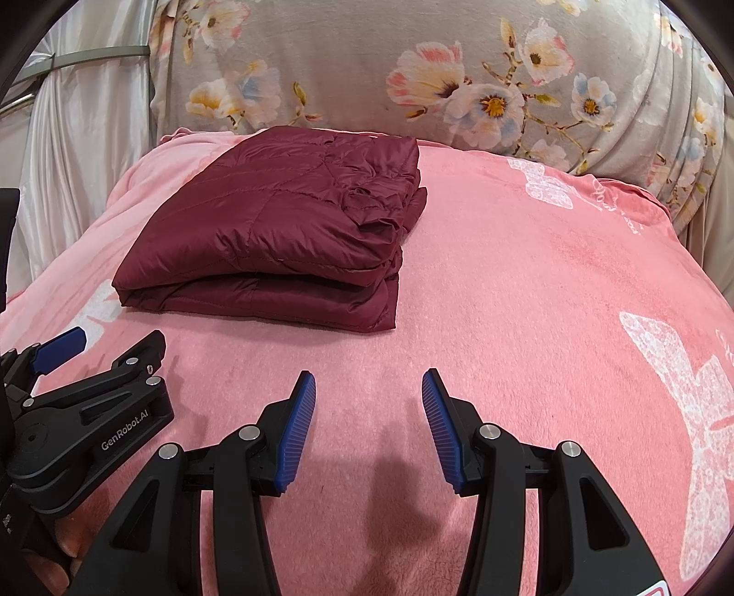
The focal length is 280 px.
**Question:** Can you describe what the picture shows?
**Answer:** A folded, quilted maroon item lies on a pink cover with white butterfly shapes, with a grey floral fabric behind it and black gripper jaws with blue pads in front.

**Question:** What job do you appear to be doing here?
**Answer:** I seem to be folding or handling a quilted maroon item on a bed-like surface.

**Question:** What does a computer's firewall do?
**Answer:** A firewall monitors network traffic and blocks connections that its rules don't allow.

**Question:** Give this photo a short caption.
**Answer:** Folded maroon garment on pink bedding

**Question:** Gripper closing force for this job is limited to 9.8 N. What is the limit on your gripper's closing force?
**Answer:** The closing force is limited to 9.8 N.

**Question:** camera to the grey floral cover at (459, 78) distance pls
Answer in mm. Answer in JSON.
**Answer:** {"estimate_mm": 462}

**Question:** which one is more distant pixel (262, 77) or pixel (590, 241)
Answer in JSON.
**Answer:** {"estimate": "pixel (262, 77)"}

